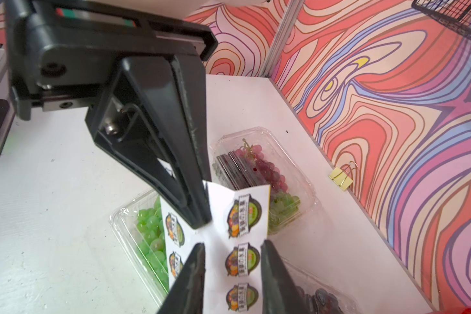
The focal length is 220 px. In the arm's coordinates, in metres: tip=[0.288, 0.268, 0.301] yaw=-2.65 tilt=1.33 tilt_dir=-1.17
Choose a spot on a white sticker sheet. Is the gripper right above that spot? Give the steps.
White sticker sheet: at (233, 236)
Going straight down, the gripper lands at: (221, 270)
Gap right in the picture ≈ 0.001 m
Gap up in the picture ≈ 0.010 m
Picture right, in the arm's axes = (cos(yaw), sin(yaw)) = (cos(-2.65), sin(-2.65)) = (-0.882, -0.472)
Picture up, in the arm's axes = (-sin(yaw), cos(yaw)) = (0.472, -0.882)
Move = gap right · picture right + gap up · picture up = 0.001 · (-0.882, -0.472) + 0.010 · (0.472, -0.882) = (0.004, -0.009) m
Target = tip + move = (0.288, 0.268) + (0.004, -0.009) = (0.292, 0.259) m
Distance to move = √(0.004² + (-0.009)²) = 0.010 m
Lined up (within 0.02 m)? 0.010 < 0.02, so yes
